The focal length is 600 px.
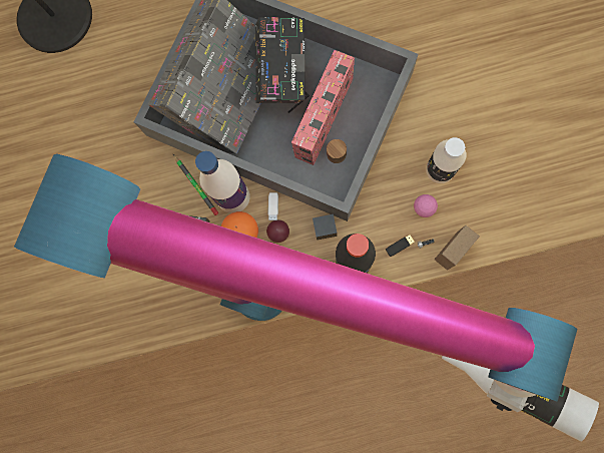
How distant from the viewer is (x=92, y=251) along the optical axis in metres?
0.432

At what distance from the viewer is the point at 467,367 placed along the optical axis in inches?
35.26

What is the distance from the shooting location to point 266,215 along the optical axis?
3.491 feet

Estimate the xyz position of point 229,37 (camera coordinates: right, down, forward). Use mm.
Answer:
(-119, -312, 989)

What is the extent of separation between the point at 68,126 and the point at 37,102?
8.0 cm

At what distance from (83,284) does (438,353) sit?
0.714 metres

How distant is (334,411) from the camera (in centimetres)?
171.9

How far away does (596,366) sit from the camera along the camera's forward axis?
1701 mm

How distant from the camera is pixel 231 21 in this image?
98.6 cm

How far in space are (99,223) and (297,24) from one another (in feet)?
2.116

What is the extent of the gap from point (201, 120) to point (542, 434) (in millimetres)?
1315

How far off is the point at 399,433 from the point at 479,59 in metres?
1.073

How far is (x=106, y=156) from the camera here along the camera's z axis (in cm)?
110.0

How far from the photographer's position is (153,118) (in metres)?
1.066

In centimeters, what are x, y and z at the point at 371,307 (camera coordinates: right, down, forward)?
(5.9, 6.9, 51.7)

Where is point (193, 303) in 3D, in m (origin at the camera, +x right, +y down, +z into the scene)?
(-0.188, 0.133, 1.045)

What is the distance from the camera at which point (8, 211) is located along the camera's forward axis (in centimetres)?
109.2
